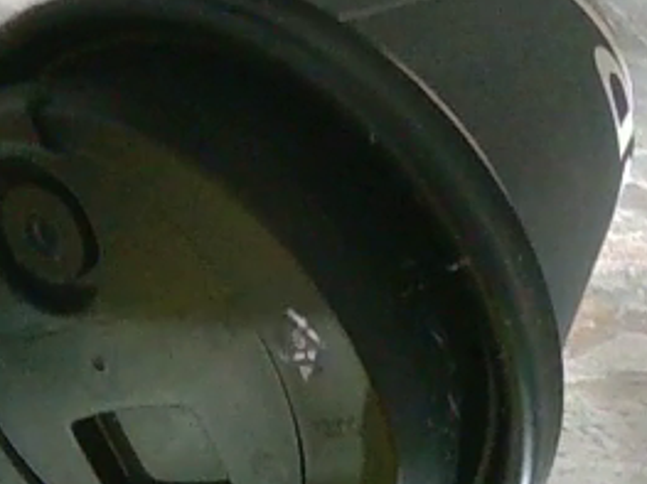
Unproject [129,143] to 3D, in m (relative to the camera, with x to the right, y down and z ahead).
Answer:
(-0.019, -0.010, 0.095)

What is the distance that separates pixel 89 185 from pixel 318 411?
3.3cm

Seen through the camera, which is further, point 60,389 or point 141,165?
point 60,389

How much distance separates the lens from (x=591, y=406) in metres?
0.22

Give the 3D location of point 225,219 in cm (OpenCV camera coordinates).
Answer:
(-0.9, -0.2, 9.3)

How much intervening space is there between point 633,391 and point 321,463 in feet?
0.45

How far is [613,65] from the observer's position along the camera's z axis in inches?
7.21

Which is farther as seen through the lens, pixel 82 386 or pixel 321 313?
pixel 82 386

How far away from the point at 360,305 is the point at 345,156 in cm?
1.5

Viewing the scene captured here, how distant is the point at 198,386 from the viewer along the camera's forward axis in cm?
10.3

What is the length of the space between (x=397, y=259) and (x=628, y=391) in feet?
0.45

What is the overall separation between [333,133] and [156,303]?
0.03 m

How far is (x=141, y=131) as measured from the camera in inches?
3.70

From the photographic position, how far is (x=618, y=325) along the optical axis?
0.21 meters

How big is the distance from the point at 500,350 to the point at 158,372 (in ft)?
0.12

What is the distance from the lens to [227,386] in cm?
10.1

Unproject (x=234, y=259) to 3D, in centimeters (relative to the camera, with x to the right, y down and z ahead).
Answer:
(-0.9, 0.2, 9.4)

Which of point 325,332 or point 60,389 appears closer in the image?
point 325,332

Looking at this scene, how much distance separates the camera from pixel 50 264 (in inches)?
4.28

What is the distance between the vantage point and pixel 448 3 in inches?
5.30

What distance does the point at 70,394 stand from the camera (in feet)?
0.38
